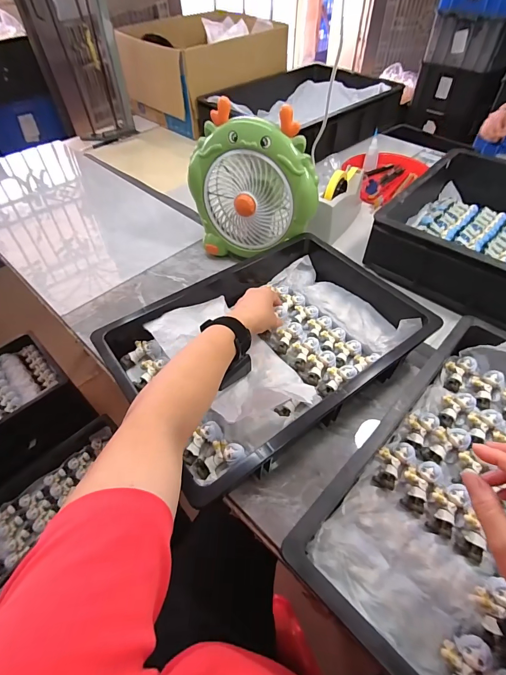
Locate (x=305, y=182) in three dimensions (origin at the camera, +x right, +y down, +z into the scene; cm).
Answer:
(9.2, -26.9, 60.1)

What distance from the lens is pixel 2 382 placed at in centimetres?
126.4

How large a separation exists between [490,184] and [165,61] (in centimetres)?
105.9

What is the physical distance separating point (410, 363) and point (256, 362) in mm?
273

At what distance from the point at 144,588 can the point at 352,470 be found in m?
0.246

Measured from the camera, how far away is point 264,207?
71.1 centimetres

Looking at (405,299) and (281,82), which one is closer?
(405,299)

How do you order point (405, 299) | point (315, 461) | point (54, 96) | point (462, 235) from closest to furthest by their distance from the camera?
point (315, 461) < point (405, 299) < point (462, 235) < point (54, 96)

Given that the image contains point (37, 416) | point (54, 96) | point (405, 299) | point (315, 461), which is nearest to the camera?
point (315, 461)

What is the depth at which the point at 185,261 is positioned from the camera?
755 mm

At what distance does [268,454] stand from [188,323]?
24.1 cm

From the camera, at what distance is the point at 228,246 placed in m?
0.729

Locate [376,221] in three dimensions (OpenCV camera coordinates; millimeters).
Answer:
(239, -223, 660)

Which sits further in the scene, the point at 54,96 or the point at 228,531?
the point at 54,96

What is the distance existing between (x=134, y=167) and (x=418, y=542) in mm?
1395

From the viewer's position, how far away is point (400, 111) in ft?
6.984

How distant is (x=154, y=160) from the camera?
1.300 meters

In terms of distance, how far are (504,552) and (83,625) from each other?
29.9cm

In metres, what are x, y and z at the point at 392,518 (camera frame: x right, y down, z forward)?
(0.166, 0.216, 0.388)

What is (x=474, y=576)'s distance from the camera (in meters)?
0.346

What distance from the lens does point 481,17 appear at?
160.0 cm

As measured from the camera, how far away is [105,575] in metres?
0.194

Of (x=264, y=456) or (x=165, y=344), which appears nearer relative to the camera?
(x=264, y=456)
